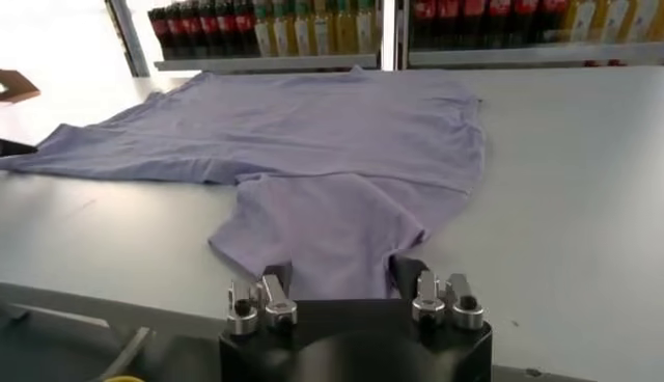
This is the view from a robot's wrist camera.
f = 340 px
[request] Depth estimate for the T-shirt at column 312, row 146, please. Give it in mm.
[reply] 390 mm, roughly.
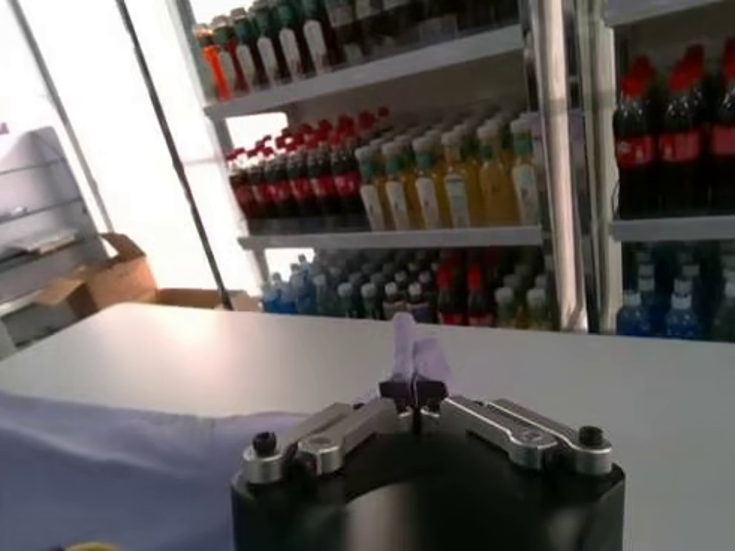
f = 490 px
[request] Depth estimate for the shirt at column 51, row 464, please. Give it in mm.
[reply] 338 mm, roughly.
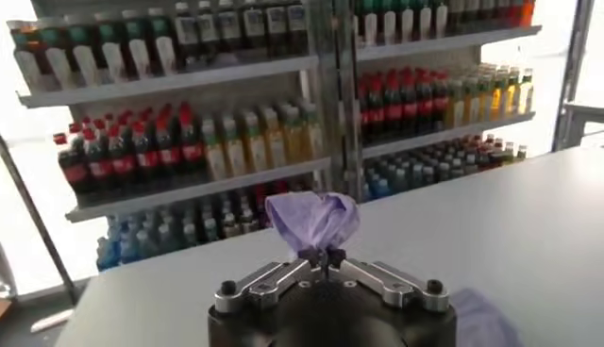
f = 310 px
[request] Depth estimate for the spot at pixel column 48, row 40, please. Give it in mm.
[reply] 844 mm, roughly.
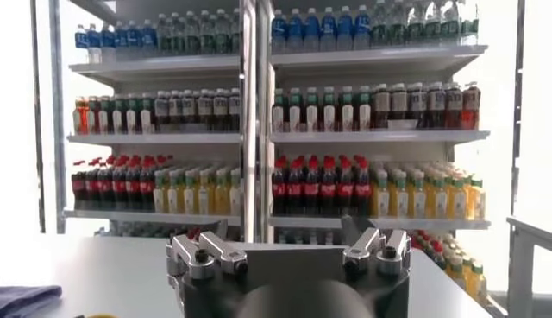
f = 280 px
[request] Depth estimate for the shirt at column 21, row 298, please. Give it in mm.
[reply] 423 mm, roughly.
